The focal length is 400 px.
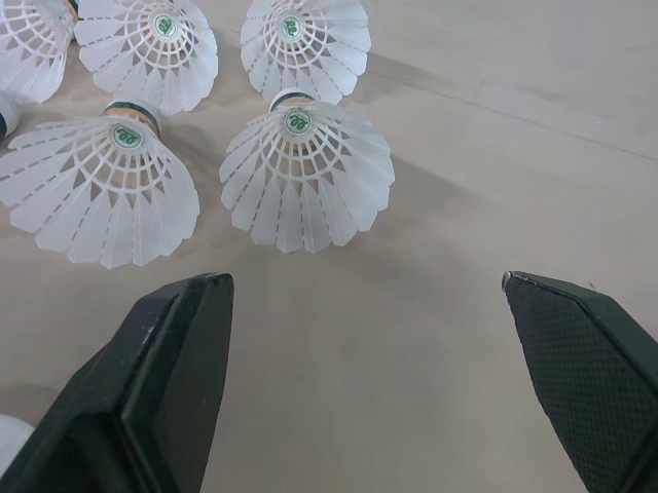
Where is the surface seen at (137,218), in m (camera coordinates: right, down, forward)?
(-0.081, -0.012, 0.167)

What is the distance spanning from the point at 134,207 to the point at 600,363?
6.57 inches

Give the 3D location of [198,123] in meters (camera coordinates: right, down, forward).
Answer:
(-0.070, -0.065, 0.211)

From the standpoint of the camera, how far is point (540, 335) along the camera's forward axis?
0.280 ft

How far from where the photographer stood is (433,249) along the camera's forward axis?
0.169m

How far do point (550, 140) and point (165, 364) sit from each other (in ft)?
0.711

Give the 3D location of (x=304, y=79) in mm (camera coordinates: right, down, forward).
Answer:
(-14, -89, 212)

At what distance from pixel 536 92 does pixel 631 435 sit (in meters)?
0.220

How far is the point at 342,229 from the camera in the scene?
0.172m

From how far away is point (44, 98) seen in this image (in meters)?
0.215

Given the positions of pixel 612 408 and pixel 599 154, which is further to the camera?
pixel 599 154

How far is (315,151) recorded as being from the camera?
0.559 feet

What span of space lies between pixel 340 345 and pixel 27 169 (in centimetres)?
13.8

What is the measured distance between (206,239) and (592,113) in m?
0.216

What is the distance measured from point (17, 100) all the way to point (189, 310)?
222mm

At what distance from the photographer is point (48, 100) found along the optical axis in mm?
216

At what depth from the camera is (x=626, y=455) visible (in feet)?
0.201

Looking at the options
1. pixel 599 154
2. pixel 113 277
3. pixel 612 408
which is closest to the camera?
pixel 612 408

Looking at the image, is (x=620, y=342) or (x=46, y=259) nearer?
(x=620, y=342)

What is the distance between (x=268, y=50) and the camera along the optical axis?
0.700ft

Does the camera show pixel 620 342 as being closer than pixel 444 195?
Yes

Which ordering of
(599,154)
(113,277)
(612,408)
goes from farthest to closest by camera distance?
(599,154), (113,277), (612,408)

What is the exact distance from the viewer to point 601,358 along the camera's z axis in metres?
0.066
